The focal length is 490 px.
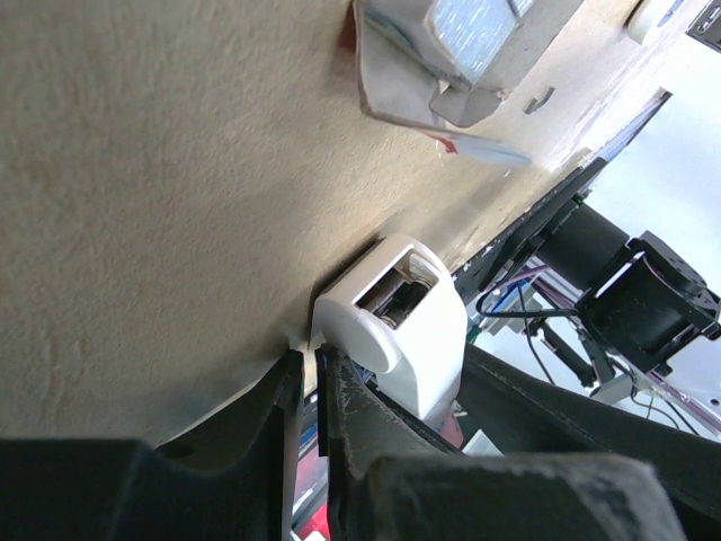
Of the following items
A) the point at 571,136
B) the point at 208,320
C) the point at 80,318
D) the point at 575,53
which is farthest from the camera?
the point at 571,136

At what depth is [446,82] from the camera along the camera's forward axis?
2.98 inches

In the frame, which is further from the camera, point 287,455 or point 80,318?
point 287,455

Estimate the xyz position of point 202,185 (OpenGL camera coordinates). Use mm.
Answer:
(-20, 11, -61)

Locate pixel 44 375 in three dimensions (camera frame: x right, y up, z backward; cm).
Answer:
(-4.2, -1.4, -6.2)

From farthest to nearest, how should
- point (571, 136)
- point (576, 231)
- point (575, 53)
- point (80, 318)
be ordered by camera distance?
1. point (576, 231)
2. point (571, 136)
3. point (575, 53)
4. point (80, 318)

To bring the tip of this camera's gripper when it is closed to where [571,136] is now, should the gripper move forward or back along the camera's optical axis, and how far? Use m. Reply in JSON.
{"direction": "forward", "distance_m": 0.132}

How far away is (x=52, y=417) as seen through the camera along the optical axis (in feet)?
0.233

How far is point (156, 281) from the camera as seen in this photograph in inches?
2.64

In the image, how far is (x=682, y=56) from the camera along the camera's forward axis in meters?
0.442

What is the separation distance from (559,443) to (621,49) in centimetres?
16.8

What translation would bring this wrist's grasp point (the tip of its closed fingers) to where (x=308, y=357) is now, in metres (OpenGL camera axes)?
(-0.003, -0.002, -0.009)

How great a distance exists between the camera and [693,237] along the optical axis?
0.650 m

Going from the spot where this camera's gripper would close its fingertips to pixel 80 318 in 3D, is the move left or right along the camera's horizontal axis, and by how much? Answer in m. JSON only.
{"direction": "left", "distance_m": 0.022}

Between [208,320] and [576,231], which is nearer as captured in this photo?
[208,320]

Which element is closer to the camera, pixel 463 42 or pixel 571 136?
pixel 463 42

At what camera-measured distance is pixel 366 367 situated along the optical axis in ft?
0.420

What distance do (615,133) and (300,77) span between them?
19.95 inches

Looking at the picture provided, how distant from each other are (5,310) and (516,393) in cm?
12.7

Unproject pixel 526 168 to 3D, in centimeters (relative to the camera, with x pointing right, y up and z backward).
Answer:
(7.9, 4.9, -23.6)

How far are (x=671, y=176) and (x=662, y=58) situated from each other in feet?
1.156

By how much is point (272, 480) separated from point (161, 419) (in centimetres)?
3.8

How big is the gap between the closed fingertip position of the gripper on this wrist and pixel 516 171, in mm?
133

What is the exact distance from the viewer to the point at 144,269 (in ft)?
0.208

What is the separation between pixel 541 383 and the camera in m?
0.143

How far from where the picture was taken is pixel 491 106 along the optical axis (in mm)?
84

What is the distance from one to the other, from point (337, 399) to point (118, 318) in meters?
0.047
